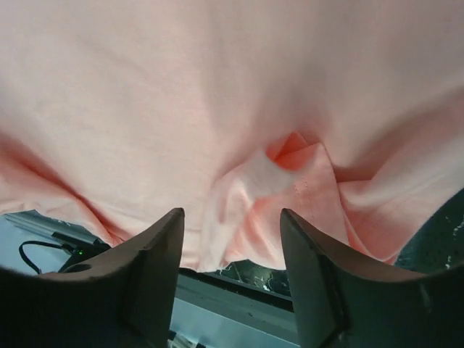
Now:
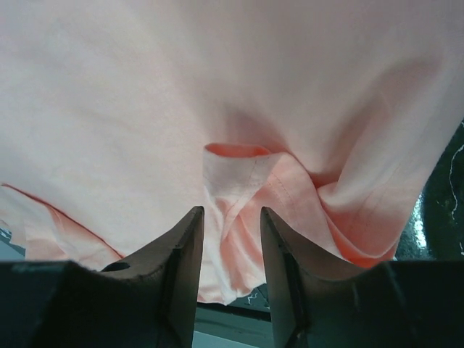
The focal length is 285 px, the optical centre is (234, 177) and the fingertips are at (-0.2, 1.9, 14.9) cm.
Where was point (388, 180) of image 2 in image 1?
[417, 191]
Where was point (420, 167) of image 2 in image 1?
[450, 186]
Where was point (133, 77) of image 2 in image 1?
[171, 20]
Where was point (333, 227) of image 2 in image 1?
[349, 225]
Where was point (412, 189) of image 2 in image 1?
[432, 204]
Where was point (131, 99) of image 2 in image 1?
[160, 45]
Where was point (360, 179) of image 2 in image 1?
[392, 183]
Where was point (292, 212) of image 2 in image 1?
[307, 202]
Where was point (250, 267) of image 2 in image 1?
[243, 246]
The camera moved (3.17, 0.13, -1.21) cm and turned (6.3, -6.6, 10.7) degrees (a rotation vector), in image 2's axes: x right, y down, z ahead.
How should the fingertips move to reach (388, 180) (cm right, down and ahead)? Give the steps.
Same point in image 1: (417, 191)
Lens distortion: small
With the camera's turn undone = (417, 191) rotated by (-6.3, 6.6, -10.7) degrees = (471, 184)
Shift in x = 471 - 388 = 83 px
Pixels from centre = 471 - 234 = 237 px
Depth = (focal length × move right - pixels from centre × move ahead) / shift = (285 × 3.17 - 237 × (-1.21)) / 83 = (903.45 - (-286.77)) / 83 = 1190.22 / 83 = 14.3 cm
Right of the camera = (x - centre x) × depth / focal length = (388 - 234) × 14.3 / 285 = 7.7 cm
Down from the camera = (y - centre y) × depth / focal length = (180 - 177) × 14.3 / 285 = 0.2 cm
Offset = (right, down, depth) - fingertips = (7.7, 0.2, 14.3) - (-0.2, 1.9, 14.9) = (7.9, -1.7, -0.6) cm
Would the fingertips close on that exact spot? no
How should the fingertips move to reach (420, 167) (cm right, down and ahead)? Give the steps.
Same point in image 1: (450, 186)
Lens distortion: small
With the camera's turn undone = (450, 186) rotated by (-6.3, 6.6, -10.7) degrees = (508, 172)
Shift in x = 508 - 420 = 88 px
Pixels from centre = 508 - 234 = 274 px
Depth = (focal length × move right - pixels from centre × move ahead) / shift = (285 × 3.17 - 274 × (-1.21)) / 88 = (903.45 - (-331.54)) / 88 = 1234.99 / 88 = 14.0 cm
Right of the camera = (x - centre x) × depth / focal length = (420 - 234) × 14.0 / 285 = 9.1 cm
Down from the camera = (y - centre y) × depth / focal length = (167 - 177) × 14.0 / 285 = -0.5 cm
Offset = (right, down, depth) - fingertips = (9.1, -0.5, 14.0) - (-0.2, 1.9, 14.9) = (9.3, -2.4, -0.9) cm
Would the fingertips close on that exact spot? no
